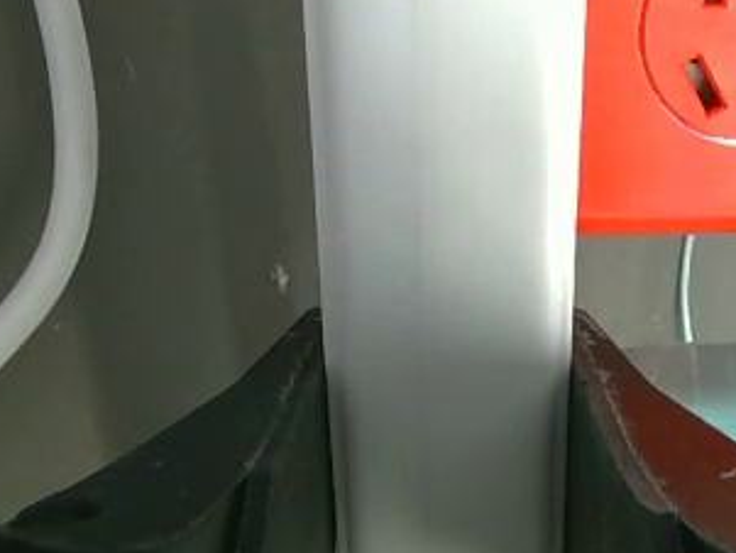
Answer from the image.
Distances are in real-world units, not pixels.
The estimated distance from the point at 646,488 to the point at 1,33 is 13.6 cm.
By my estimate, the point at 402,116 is 10.0 cm from the camera.
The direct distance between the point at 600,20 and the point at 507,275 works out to 3.6 cm.
